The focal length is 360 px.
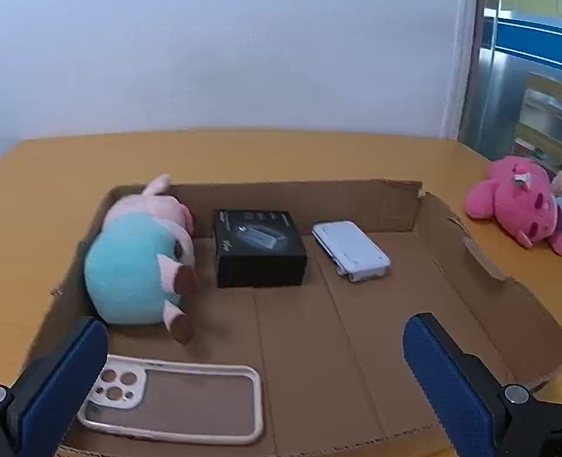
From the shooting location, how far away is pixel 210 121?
94.6 centimetres

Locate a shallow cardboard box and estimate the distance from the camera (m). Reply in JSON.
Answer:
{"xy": [504, 297], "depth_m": 0.341}

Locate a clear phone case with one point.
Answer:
[175,402]

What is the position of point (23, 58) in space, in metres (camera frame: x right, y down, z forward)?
(-0.700, -0.461, 0.720)

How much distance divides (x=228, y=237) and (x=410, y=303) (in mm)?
227

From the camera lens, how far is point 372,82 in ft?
3.19

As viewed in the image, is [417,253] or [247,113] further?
[247,113]

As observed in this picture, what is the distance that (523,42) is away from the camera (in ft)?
2.62

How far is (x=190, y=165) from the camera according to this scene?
0.72 meters

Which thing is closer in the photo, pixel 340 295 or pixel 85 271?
pixel 85 271

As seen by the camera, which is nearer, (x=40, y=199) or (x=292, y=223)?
(x=292, y=223)

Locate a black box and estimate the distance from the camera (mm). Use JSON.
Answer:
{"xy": [259, 247], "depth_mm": 398}

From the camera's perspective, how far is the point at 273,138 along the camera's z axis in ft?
2.99

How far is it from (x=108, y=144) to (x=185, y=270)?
676 millimetres

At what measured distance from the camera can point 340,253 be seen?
436mm

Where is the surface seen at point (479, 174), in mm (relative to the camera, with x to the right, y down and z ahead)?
(524, -135, 837)

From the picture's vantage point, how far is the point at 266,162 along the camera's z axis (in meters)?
0.76

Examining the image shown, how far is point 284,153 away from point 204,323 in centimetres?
54.7

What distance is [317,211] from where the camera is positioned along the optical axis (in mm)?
504

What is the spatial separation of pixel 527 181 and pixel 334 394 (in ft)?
1.61
